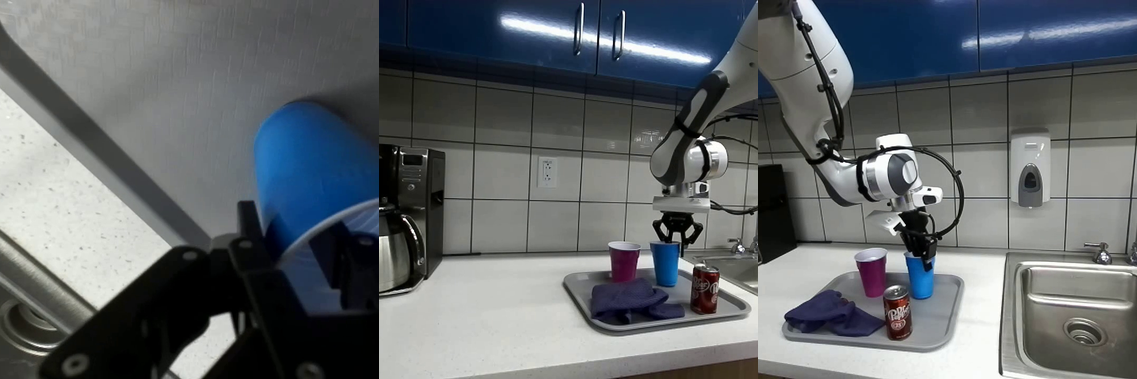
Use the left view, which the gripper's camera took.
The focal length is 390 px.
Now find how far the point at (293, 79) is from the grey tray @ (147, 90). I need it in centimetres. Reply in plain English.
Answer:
The distance from the grey tray @ (147, 90) to the point at (293, 79) is 8.8 cm.
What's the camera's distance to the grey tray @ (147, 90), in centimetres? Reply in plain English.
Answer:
The range from the camera to the grey tray @ (147, 90) is 23.8 cm.
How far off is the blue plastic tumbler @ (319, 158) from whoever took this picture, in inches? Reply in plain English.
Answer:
The blue plastic tumbler @ (319, 158) sits 6.2 in from the camera.
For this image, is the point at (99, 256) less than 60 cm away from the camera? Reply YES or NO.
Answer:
YES
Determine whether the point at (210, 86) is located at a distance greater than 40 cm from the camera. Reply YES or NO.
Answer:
NO
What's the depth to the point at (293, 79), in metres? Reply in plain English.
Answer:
From the viewpoint of this photo, the point at (293, 79) is 0.227 m away.
